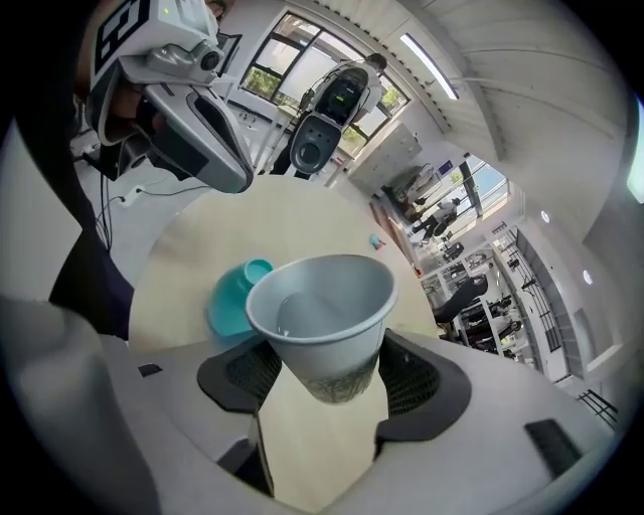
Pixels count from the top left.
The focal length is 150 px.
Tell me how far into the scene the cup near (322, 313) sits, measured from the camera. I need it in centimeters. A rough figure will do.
The depth is 10 centimeters.
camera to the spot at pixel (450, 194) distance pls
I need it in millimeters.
Approximately 4308 millimeters.
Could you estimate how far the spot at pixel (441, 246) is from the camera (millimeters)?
The depth is 6069 millimeters.
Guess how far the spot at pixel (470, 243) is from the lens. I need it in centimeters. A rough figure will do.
526 centimeters from the camera.
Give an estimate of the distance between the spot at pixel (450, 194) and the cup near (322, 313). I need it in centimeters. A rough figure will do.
Estimated: 639 centimeters.
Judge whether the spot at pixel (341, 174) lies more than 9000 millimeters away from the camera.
no
